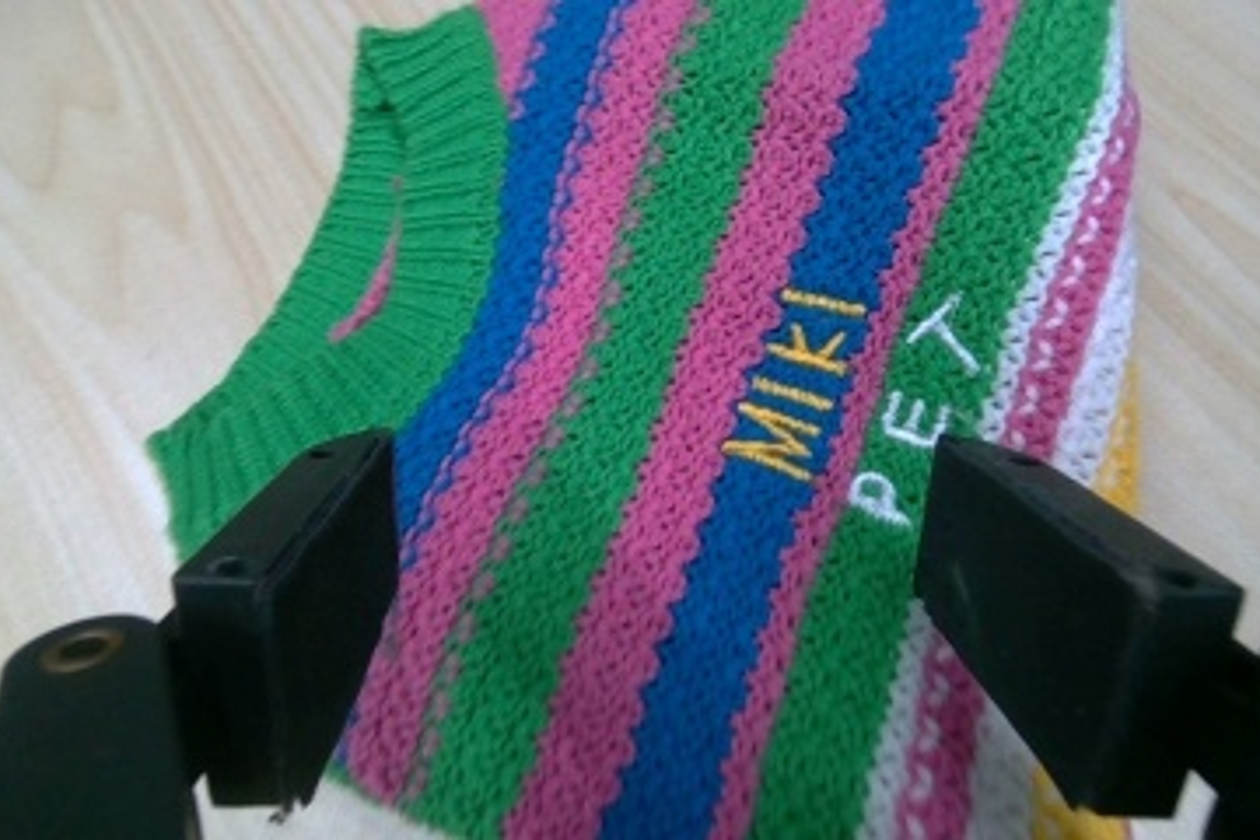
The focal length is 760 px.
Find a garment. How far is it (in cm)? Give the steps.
Pixel: (722, 246)
Edge pixels: (183, 418), (1132, 418)
Apparent size = 1132 − 183 = 949 px
True size ≈ 14.6 cm
Depth = focal length × true size ÷ apparent size = 760 × 14.6 ÷ 949 = 11.7 cm
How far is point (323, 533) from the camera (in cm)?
7.3
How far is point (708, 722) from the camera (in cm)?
11.1
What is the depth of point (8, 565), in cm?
14.4
